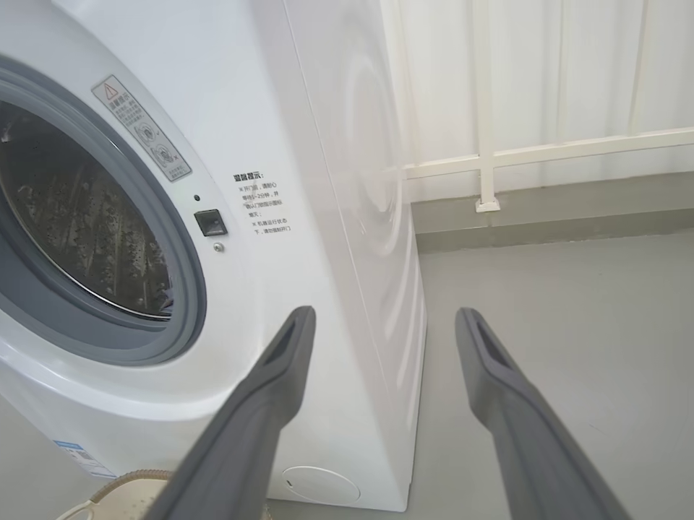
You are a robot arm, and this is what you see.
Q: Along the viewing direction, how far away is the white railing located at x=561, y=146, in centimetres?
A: approx. 88.6 centimetres
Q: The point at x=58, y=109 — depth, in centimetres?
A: approx. 26.6 centimetres
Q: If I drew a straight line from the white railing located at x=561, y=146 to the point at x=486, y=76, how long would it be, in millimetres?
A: approx. 274 millimetres
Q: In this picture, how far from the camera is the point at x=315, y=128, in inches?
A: approx. 10.1 inches
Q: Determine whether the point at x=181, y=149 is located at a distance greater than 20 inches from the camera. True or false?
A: false
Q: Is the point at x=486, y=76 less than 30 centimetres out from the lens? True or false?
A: false
